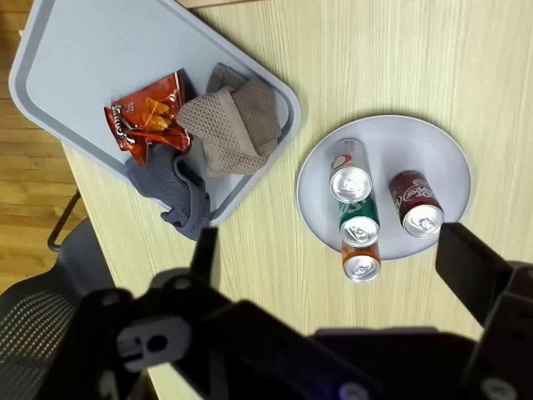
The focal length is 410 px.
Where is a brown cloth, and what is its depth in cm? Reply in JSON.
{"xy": [228, 117], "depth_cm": 53.0}
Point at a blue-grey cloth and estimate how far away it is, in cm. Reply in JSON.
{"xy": [166, 181], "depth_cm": 61.5}
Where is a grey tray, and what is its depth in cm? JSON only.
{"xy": [100, 48], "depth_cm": 60.9}
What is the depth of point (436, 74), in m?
0.554
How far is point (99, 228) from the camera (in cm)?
79.2
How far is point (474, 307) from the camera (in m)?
0.134
